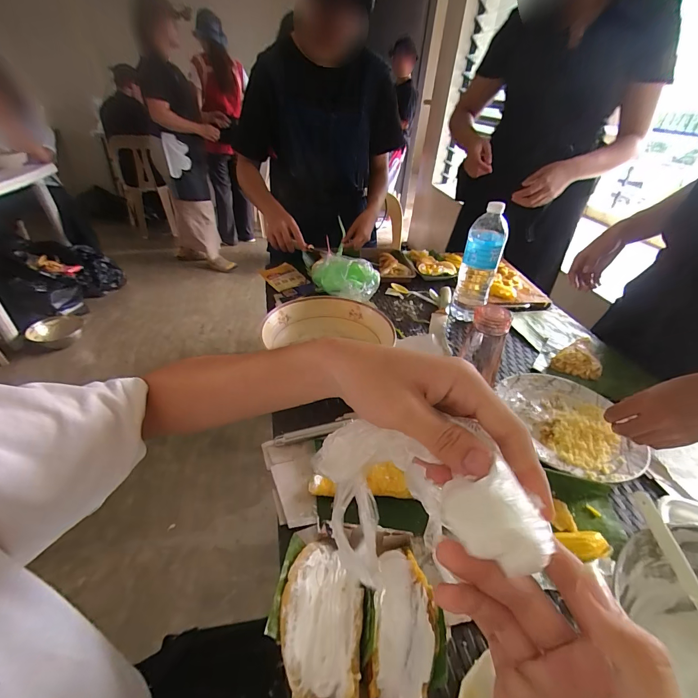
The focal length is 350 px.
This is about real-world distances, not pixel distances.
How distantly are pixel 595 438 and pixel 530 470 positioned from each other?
17.05 inches

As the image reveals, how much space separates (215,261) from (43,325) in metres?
1.182

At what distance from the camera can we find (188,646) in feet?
1.600

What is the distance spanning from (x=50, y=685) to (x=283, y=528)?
0.217 metres

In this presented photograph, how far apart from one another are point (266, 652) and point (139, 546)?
80.8 centimetres

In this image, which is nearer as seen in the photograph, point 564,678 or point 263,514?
point 564,678

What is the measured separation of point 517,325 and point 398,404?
2.464 feet

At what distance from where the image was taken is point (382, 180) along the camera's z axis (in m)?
1.069

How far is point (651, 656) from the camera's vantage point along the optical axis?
0.127 metres

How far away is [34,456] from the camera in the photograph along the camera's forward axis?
10.14 inches

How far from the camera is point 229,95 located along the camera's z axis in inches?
90.88

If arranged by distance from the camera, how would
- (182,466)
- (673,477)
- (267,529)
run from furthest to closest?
(182,466)
(267,529)
(673,477)

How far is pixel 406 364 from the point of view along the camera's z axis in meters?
0.227

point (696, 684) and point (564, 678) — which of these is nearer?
point (564, 678)

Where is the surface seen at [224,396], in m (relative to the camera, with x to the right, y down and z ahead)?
(-0.114, 0.044, 0.319)

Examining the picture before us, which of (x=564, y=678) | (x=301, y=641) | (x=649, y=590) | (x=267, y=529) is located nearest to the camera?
(x=564, y=678)

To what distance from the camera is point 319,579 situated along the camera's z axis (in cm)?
33.0

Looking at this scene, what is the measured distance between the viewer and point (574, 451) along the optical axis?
1.711ft

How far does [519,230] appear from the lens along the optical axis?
107.8cm

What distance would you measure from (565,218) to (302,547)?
45.03 inches

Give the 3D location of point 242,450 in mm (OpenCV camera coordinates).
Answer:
(-390, 373, 1272)

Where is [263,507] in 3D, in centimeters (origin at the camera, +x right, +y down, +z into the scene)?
(-27.0, 50.5, 110.0)

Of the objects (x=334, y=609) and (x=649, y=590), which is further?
(x=649, y=590)
